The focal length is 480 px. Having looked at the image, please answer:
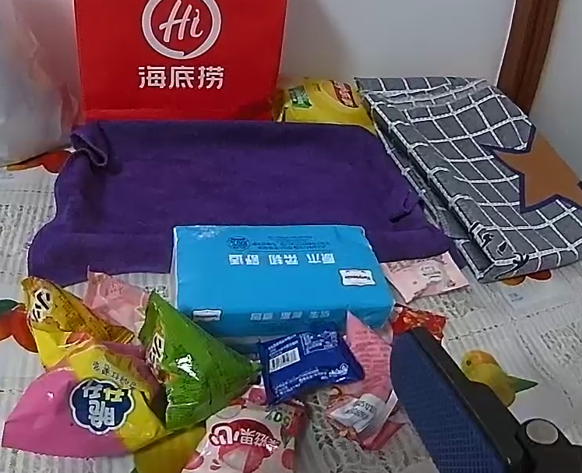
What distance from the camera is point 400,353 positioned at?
116 millimetres

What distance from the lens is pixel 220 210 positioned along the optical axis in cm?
46.9

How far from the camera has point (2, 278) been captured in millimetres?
350

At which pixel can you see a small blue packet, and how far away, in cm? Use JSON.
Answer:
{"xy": [308, 358], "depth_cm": 29.9}

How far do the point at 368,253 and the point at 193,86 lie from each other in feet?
0.922

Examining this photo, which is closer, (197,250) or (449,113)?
(197,250)

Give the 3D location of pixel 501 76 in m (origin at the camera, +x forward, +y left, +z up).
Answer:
(0.769, -0.389, 0.270)

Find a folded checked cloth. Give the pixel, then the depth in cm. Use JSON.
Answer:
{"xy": [491, 167], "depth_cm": 58.1}

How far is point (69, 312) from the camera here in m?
0.297

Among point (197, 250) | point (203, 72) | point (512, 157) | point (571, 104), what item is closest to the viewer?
point (197, 250)

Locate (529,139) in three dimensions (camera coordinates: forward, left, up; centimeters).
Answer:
(61.8, -34.8, 12.8)

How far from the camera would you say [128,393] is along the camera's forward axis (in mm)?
254

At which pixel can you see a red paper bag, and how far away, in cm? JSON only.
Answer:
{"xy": [183, 12], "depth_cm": 45.0}

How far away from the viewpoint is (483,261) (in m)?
0.449

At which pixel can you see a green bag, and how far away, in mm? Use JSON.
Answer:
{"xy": [191, 358], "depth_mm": 263}

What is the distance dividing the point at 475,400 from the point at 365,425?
0.206m

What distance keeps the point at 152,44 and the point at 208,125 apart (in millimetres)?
115

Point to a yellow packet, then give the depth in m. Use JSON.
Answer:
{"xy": [323, 101], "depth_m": 0.601}

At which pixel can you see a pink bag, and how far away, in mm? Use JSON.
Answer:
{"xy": [78, 413], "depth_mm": 234}

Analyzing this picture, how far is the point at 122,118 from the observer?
509 millimetres

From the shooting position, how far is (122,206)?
1.464 ft

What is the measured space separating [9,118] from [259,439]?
39.7cm

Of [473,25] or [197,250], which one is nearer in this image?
[197,250]
